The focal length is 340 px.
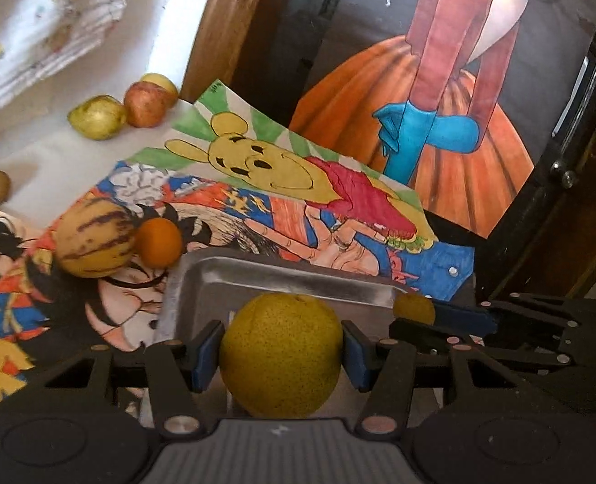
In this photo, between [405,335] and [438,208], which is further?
[438,208]

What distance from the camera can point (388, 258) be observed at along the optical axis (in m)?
0.294

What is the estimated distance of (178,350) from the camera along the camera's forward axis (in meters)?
0.097

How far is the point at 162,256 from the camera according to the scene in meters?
0.200

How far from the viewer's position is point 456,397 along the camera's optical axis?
65mm

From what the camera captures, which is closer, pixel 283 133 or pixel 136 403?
pixel 136 403

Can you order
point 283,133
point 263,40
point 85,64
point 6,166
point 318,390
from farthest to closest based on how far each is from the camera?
point 263,40, point 283,133, point 85,64, point 6,166, point 318,390

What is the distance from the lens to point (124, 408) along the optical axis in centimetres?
12.9

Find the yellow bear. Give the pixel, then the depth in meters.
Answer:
[259,162], 0.407 meters

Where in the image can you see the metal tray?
[205,266]

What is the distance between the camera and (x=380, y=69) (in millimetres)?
610

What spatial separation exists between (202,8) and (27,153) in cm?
32.2

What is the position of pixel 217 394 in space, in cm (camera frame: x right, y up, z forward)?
(-4.1, -7.8, 15.6)

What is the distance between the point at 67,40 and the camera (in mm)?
217

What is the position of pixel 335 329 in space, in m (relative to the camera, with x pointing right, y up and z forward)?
(0.015, -0.034, 0.126)

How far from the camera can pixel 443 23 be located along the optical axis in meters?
0.536

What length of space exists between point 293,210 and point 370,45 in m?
0.491

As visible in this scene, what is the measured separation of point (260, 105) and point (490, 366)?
2.288ft

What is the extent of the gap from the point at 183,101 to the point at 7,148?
0.292 metres
